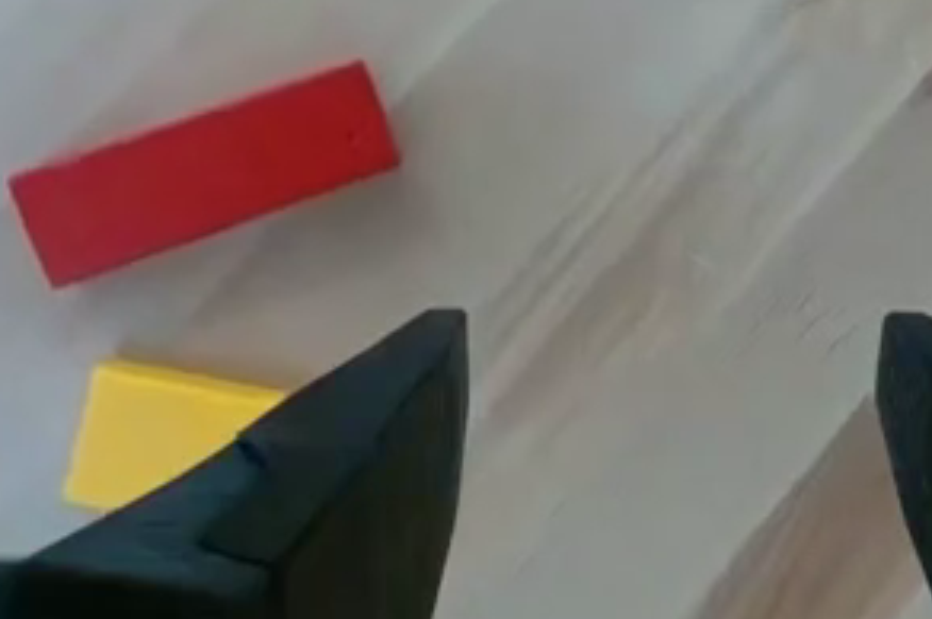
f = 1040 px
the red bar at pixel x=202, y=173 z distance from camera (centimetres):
22
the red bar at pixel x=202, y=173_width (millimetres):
25
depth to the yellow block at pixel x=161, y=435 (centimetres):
21
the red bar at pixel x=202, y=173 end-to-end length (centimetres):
8
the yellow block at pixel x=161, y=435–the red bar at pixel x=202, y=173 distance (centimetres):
6
